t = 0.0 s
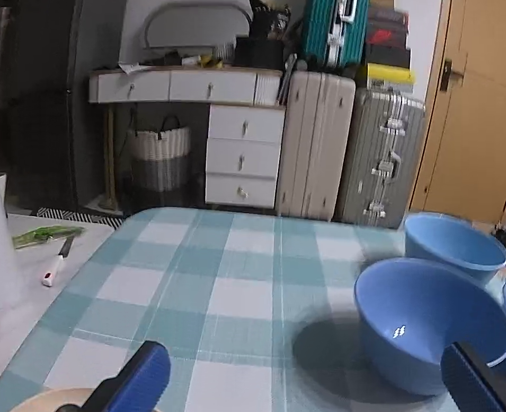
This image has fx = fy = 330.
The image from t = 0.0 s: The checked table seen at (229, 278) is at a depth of 43.4cm.
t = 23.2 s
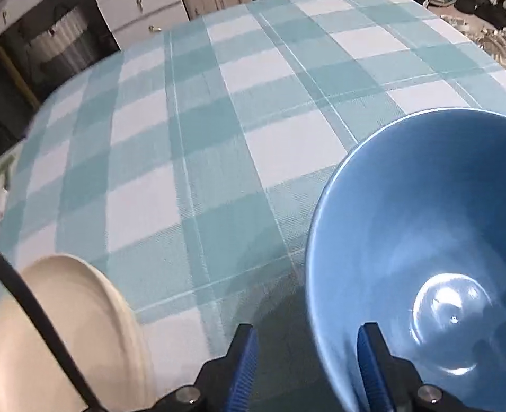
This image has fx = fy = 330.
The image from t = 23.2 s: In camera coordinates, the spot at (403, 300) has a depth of 16.2cm.
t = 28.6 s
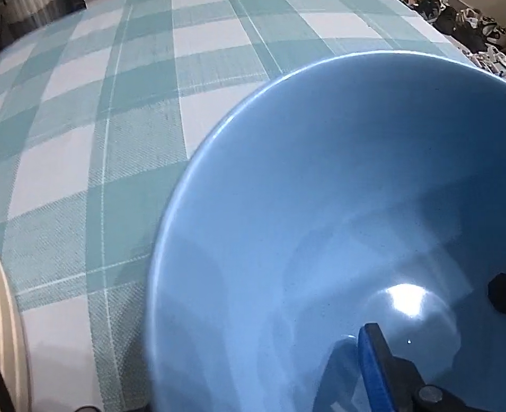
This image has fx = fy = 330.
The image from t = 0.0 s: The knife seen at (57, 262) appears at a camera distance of 56.3cm.
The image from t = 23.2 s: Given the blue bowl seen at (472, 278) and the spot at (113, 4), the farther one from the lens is the spot at (113, 4).
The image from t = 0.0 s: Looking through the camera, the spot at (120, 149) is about 178.9cm away.
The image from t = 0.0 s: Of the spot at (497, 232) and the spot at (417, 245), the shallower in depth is the spot at (417, 245).
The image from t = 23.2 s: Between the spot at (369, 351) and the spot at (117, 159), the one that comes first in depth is the spot at (369, 351).
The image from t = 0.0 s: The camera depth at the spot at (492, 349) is 22.8cm.
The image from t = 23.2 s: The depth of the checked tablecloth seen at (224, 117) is 33.3cm.
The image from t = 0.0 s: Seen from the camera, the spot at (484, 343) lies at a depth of 24.8cm.
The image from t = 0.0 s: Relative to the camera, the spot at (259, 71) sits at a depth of 139.3cm.
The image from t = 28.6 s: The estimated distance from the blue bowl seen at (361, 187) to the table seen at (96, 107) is 24.4cm.
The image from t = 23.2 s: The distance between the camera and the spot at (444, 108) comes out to 13.7cm.
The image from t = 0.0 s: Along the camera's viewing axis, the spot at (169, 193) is 164.5cm out.
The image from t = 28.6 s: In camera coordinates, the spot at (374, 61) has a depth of 9.6cm.
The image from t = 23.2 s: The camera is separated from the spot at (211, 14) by 52.1cm.
